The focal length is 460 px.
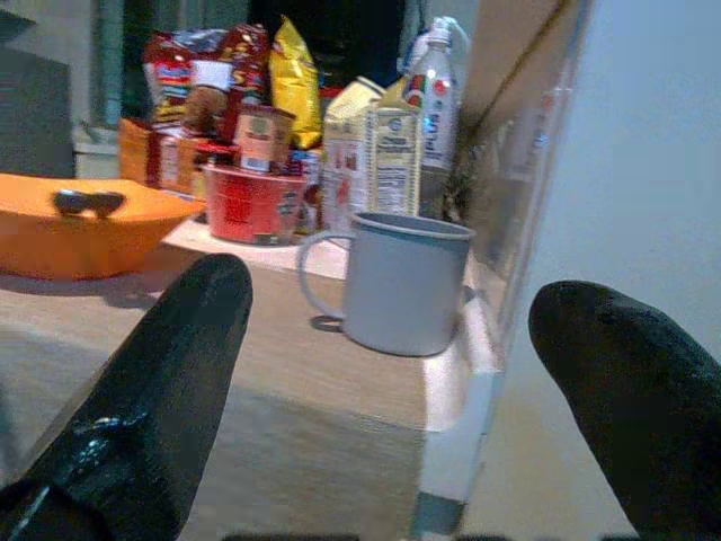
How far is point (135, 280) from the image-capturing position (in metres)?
0.34

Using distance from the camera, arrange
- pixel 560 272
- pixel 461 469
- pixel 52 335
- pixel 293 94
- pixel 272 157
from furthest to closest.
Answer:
pixel 293 94, pixel 272 157, pixel 52 335, pixel 461 469, pixel 560 272

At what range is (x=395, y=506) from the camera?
8.80 inches

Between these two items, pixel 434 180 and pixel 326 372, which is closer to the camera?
pixel 326 372

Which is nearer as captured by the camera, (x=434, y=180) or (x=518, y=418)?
(x=518, y=418)

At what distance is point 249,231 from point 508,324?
1.274 ft

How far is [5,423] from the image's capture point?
0.867 feet

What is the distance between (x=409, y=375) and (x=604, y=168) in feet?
0.48

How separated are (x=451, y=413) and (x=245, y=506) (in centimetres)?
12.4

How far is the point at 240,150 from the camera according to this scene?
1.805ft

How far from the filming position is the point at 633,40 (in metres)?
0.16

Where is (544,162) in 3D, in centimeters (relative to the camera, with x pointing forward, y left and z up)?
(19.7, -7.9, 4.4)

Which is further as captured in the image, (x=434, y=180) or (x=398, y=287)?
(x=434, y=180)

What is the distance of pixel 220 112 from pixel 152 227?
0.40m

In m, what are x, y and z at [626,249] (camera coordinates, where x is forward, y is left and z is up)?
(0.178, -0.104, 0.006)

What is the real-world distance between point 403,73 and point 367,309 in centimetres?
59.5

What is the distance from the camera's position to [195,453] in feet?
0.22

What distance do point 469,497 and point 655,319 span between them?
0.17 meters

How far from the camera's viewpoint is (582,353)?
8.5cm

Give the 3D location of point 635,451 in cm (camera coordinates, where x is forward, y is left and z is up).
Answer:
(7.2, -4.4, -3.0)

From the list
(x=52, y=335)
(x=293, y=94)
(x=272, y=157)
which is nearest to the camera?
(x=52, y=335)

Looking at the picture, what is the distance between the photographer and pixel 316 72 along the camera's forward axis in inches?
26.47

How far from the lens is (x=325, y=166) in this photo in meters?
0.63
